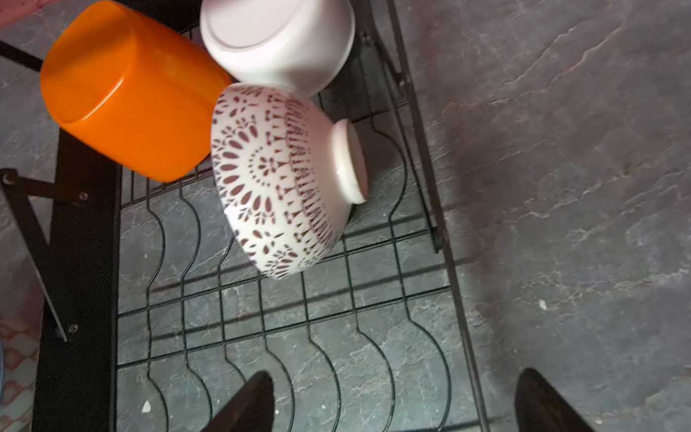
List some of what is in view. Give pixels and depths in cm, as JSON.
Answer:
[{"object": "dish rack", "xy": [80, 273], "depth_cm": 29.2}, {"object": "dark-patterned bowl", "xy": [281, 180], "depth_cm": 16.7}, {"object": "orange bowl", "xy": [126, 92], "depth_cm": 23.5}]

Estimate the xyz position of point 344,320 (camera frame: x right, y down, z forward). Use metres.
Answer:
(0.002, 0.071, 0.252)

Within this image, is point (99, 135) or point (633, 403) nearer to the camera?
point (633, 403)

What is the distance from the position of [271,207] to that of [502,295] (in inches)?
6.08

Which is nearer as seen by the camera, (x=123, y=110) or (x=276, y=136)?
(x=276, y=136)

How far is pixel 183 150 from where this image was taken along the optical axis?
0.283 metres

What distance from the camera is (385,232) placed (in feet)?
0.820

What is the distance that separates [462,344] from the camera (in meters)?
0.215

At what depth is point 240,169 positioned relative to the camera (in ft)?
0.539

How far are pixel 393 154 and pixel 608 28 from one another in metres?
0.173

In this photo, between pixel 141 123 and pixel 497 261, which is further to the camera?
pixel 141 123

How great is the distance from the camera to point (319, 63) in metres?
0.239

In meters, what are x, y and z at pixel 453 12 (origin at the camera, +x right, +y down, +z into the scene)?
(0.089, -0.156, 0.256)

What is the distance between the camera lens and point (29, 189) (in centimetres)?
26.6

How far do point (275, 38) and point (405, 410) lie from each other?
244 mm

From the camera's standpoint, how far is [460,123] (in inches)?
9.42

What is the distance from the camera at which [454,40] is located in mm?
252

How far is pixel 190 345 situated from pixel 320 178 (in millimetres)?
209
